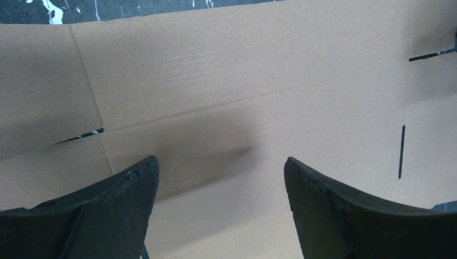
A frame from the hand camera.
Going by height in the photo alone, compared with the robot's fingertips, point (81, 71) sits higher.
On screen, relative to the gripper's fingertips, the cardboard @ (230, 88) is higher.
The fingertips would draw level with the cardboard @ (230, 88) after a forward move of 40 mm.
